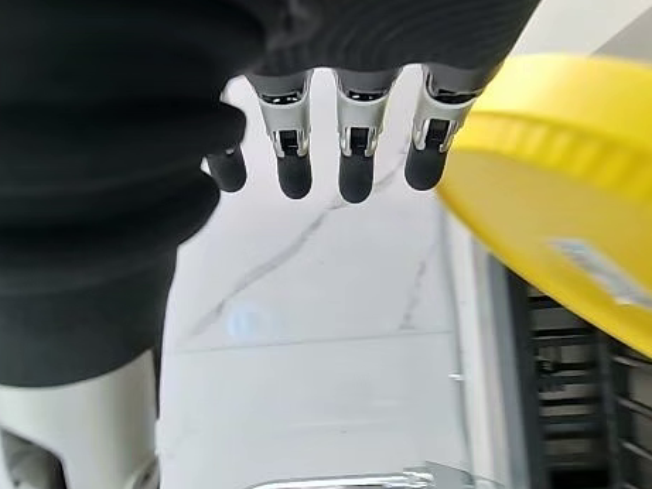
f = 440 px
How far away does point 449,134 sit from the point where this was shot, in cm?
14.6 cm
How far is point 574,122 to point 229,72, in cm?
11.4 cm
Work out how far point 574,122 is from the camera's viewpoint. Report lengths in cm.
13.3 cm
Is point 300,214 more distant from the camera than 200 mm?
yes
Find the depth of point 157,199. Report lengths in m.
0.057 m
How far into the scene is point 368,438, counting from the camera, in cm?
49.2 cm
